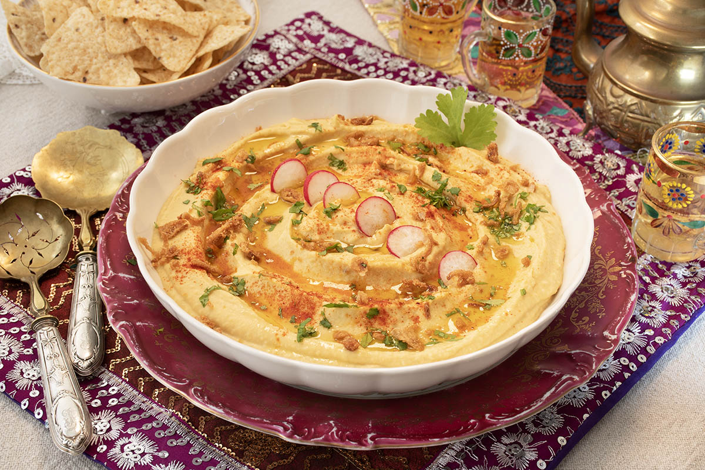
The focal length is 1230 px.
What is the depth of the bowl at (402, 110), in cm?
67.5
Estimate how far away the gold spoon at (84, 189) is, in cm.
70.7
